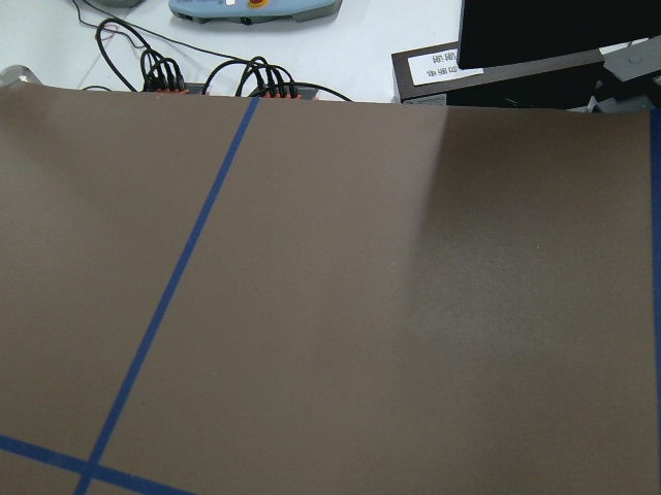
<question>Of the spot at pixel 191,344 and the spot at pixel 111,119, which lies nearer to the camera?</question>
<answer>the spot at pixel 191,344</answer>
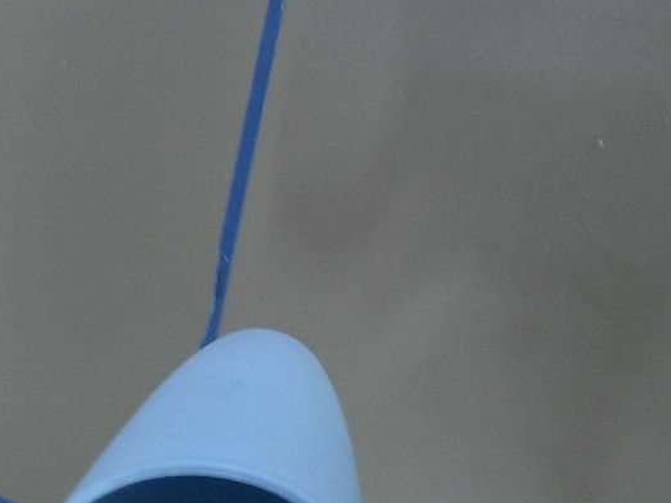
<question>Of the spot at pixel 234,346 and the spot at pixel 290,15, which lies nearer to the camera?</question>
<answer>the spot at pixel 234,346</answer>
